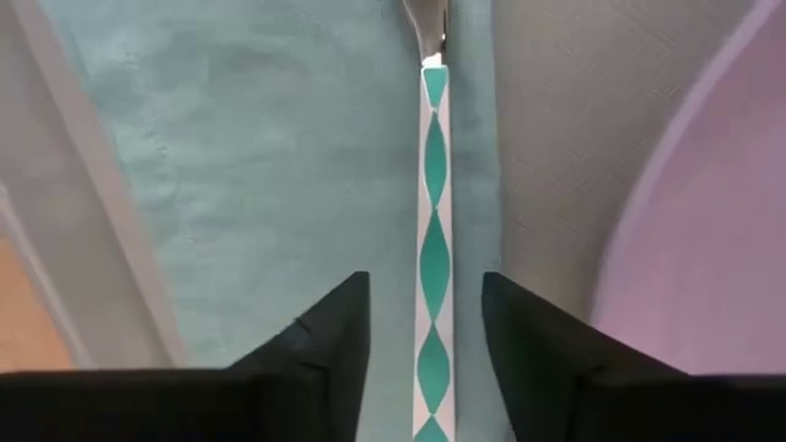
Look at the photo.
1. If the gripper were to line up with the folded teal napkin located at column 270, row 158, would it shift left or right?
To bring the tool in line with the folded teal napkin located at column 270, row 158, nudge it left.
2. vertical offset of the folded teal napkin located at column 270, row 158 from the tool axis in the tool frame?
For the arm to point straight at the folded teal napkin located at column 270, row 158, its up/down shift in the gripper's own frame is 3.2 centimetres up.
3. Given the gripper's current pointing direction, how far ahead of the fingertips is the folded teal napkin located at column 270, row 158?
The approach-axis offset between the TCP and the folded teal napkin located at column 270, row 158 is 2.7 centimetres.
